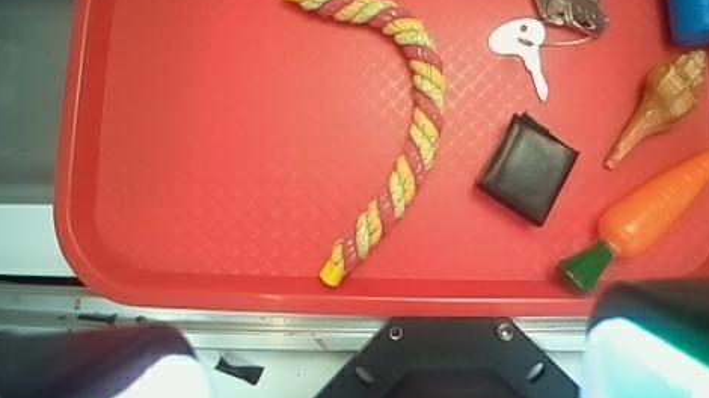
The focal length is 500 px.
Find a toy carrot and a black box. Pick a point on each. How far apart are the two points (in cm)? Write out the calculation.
Toy carrot: at (655, 210), depth ~ 27.9 cm
Black box: at (527, 171), depth ~ 27.4 cm
Difference in the image plane ~ 7.9 cm
Depth difference = 27.9 - 27.4 = 0.5 cm
Distance = sqrt(difference in the image plane**2 + depth difference**2) = sqrt(7.9**2 + 0.5**2) = 7.9 cm
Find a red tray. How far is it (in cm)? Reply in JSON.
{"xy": [201, 88], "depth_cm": 29.9}
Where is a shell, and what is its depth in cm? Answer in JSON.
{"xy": [661, 103], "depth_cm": 28.4}
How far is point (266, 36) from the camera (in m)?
0.30
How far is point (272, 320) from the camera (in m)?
0.29
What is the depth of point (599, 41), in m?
0.31
